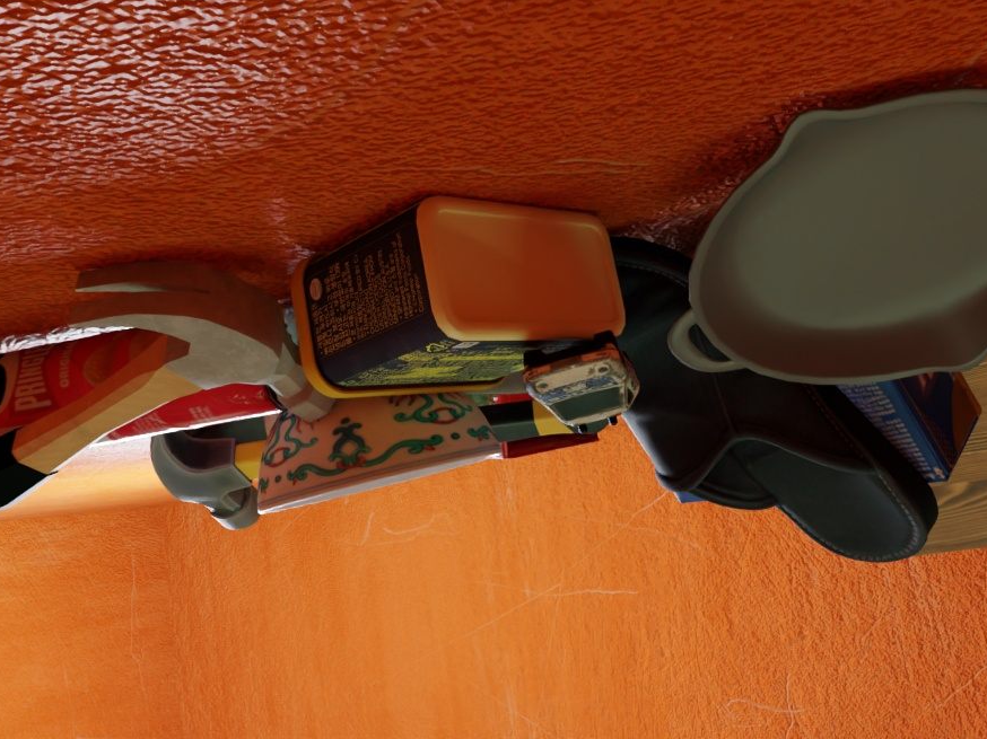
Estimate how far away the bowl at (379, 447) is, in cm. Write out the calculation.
Edges: (256, 479), (490, 425)
Actual size ≈ 14.1 cm
Apparent size = sqrt((490 - 256)^2 + (479 - 425)^2) = 240 px
Focal length ≈ 1040 px
Distance = focal length * actual size / apparent size = 1040 * 14.1 / 240 = 61.1 cm
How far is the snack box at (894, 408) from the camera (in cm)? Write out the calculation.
Edges: (616, 239), (953, 470)
Actual size ≈ 25.8 cm
Apparent size = sqrt((953 - 616)^2 + (470 - 239)^2) = 409 px
Distance = focal length * actual size / apparent size = 1040 * 25.8 / 409 = 65.6 cm
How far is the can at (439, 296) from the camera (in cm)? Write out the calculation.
Edges: (293, 304), (619, 283)
Actual size ≈ 16.6 cm
Apparent size = sqrt((619 - 293)^2 + (304 - 283)^2) = 327 px
Distance = focal length * actual size / apparent size = 1040 * 16.6 / 327 = 52.8 cm
